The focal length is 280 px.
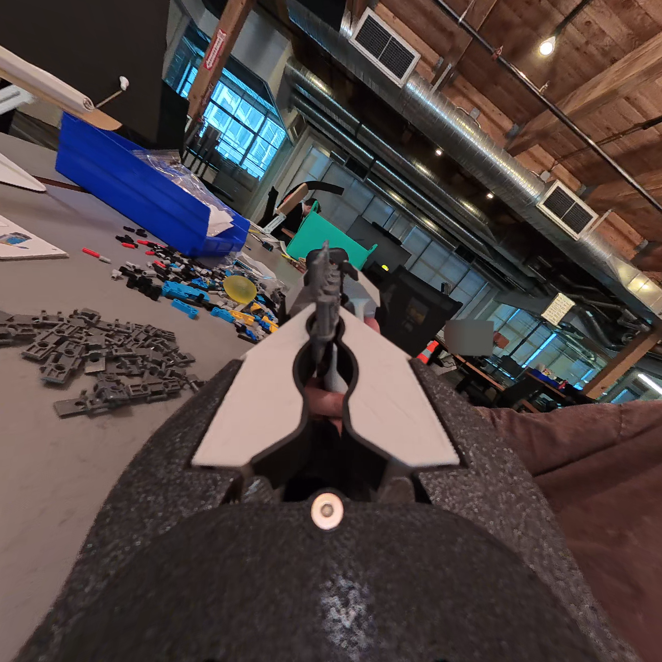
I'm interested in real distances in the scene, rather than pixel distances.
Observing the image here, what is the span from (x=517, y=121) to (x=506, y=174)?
82.1cm

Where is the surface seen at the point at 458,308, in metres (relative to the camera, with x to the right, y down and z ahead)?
(0.652, -0.117, 1.422)

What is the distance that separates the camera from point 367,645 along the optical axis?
3.8 centimetres

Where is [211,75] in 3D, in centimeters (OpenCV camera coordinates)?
(-150.3, -322.5, 350.4)

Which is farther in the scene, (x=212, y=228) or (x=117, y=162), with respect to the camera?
(x=212, y=228)

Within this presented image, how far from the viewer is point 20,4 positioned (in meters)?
0.282

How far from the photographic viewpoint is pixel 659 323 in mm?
3695

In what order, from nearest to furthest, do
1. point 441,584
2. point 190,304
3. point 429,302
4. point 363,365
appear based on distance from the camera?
1. point 441,584
2. point 363,365
3. point 190,304
4. point 429,302

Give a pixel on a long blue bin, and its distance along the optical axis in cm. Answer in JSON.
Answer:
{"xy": [143, 190], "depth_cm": 48.2}

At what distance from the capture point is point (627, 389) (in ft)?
16.361

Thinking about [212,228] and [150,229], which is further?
[212,228]

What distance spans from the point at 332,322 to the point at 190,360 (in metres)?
0.221

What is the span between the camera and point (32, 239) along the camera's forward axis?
0.282 metres

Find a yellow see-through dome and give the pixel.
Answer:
(239,288)

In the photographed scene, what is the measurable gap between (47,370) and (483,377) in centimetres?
364.3

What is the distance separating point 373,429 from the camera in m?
0.071

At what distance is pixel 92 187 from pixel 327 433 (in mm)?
591

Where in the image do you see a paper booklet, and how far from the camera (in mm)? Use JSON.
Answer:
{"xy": [25, 243], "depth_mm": 270}

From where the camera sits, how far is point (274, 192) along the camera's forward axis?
341.7 cm

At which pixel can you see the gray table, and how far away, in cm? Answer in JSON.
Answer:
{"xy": [53, 483], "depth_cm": 13.7}

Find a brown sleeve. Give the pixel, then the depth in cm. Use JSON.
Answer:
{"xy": [591, 483], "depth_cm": 32.9}

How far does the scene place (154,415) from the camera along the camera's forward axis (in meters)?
0.202
